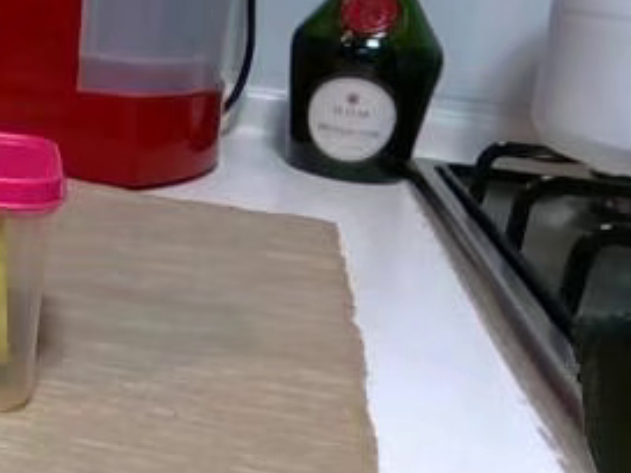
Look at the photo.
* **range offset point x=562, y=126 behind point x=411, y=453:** 10.7 in
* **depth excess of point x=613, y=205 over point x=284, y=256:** 3.5 in
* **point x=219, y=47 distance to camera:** 20.8 in
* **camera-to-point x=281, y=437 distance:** 10.0 in
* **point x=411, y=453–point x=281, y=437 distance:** 1.4 in
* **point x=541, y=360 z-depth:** 13.1 in
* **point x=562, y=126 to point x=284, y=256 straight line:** 7.8 in
